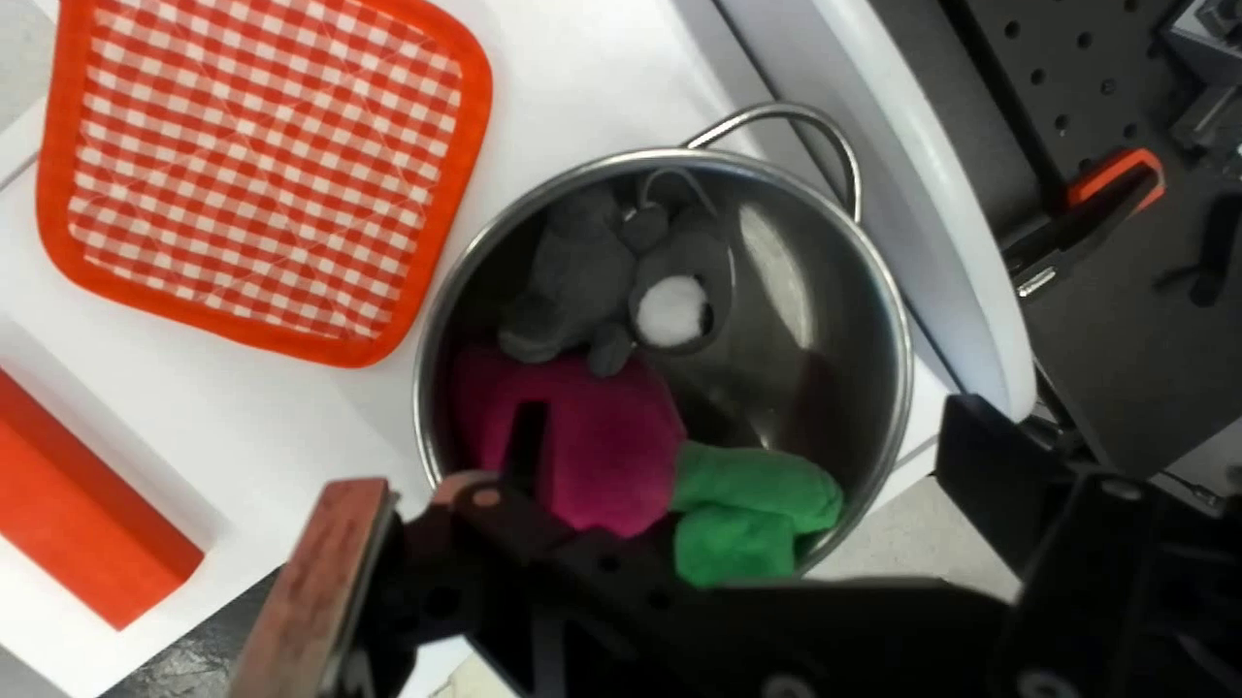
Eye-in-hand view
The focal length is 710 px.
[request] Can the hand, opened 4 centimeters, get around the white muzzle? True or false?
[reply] True.
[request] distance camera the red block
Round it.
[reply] Approximately 21 centimeters.
